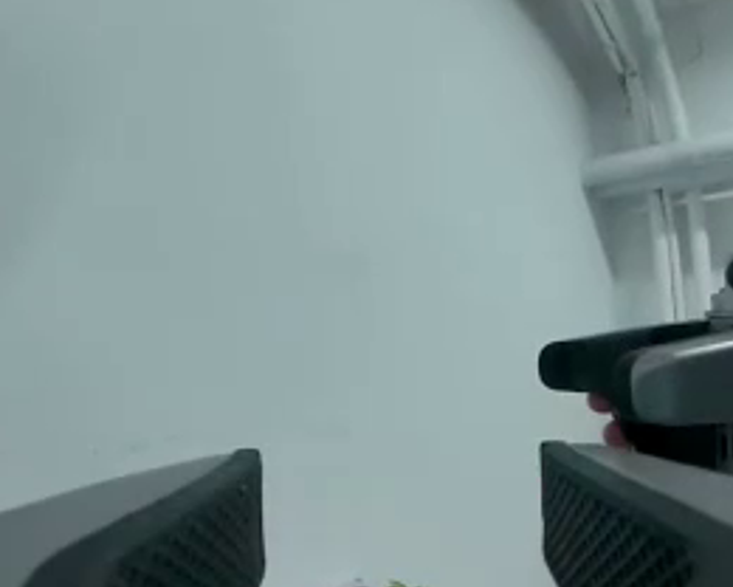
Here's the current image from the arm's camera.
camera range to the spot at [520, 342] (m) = 1.23
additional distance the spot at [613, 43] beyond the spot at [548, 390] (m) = 0.30
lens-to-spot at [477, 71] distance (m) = 1.19
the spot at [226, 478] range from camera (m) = 0.08
